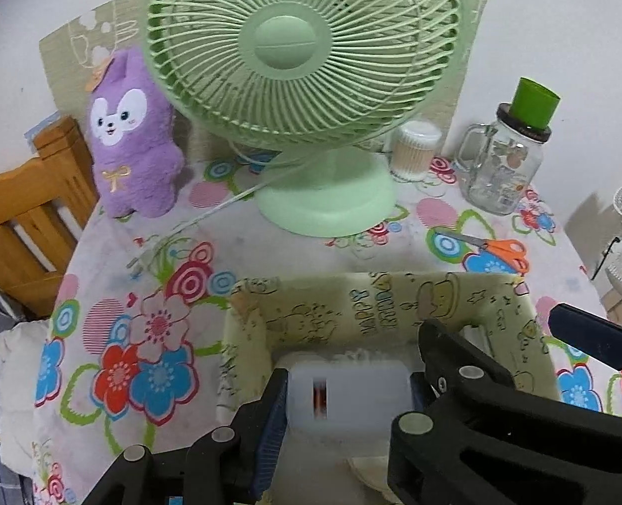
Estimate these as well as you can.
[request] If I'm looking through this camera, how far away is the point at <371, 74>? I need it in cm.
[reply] 15.8 cm.
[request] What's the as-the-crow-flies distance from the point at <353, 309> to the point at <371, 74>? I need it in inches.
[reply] 5.9 in.
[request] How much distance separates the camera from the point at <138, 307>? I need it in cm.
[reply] 27.8 cm.
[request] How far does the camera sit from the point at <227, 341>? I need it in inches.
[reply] 6.0 in.
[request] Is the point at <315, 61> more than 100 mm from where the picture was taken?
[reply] Yes.
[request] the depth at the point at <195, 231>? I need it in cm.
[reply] 34.2 cm.
